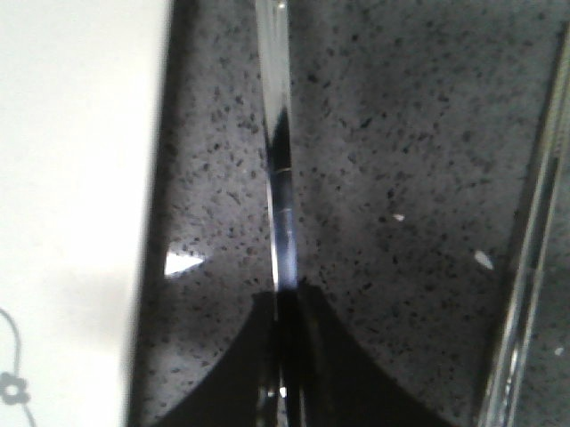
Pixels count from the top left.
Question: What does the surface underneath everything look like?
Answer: It is a dark, speckled surface that looks like stone, with a few shiny reflections.

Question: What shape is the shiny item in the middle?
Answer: Long, thin and straight

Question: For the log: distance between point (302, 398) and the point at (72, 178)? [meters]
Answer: about 0.09 m

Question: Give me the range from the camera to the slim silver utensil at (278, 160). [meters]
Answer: about 0.12 m

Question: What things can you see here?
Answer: Two slim metallic rods, a white object, a speckled surface, dark gripper tips

